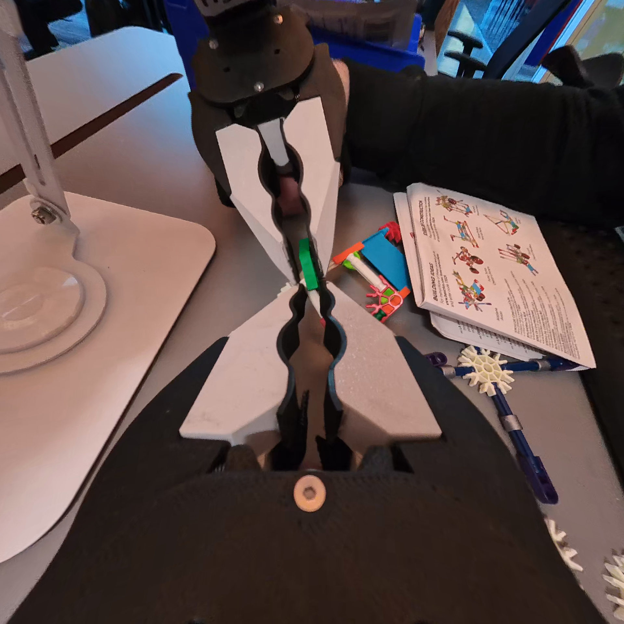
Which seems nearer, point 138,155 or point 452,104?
point 452,104

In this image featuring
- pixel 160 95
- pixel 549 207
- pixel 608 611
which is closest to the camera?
pixel 608 611

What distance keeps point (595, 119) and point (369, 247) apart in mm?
240

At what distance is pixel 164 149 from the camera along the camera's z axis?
0.289m

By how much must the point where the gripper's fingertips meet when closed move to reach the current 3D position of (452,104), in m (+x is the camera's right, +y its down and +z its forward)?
(0.130, -0.177, 0.091)

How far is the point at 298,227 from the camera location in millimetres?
252

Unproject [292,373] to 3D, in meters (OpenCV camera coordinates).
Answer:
(-0.006, 0.019, 0.079)

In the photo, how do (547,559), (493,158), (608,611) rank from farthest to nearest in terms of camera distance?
1. (493,158)
2. (608,611)
3. (547,559)

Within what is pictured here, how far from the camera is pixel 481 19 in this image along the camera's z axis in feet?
13.837

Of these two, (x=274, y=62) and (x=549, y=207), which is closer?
(x=274, y=62)

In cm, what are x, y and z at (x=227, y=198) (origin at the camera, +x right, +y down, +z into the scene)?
(-6.5, -8.7, 20.0)

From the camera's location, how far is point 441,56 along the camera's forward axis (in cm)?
239.2

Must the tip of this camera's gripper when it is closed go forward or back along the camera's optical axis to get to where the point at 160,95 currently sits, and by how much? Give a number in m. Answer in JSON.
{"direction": "forward", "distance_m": 0.202}

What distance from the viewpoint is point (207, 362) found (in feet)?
0.271

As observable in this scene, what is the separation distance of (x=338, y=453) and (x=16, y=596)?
0.487 ft

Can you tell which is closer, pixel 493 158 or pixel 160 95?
pixel 493 158

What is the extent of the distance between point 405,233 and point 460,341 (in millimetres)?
111

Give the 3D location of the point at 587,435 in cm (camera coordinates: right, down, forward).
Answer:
(19.2, 8.6, 18.3)

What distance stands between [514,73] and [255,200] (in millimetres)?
5068

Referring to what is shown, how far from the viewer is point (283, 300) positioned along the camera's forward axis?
0.114 metres

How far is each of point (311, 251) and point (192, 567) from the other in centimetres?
13.2

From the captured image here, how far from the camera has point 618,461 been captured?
0.172m

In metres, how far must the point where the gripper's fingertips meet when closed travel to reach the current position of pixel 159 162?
0.248

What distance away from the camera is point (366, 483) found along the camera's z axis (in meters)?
0.051

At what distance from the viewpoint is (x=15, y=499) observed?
12.1cm

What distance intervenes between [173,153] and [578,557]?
1.486ft

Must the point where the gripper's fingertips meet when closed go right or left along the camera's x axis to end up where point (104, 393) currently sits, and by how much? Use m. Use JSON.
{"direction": "left", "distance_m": 0.119}
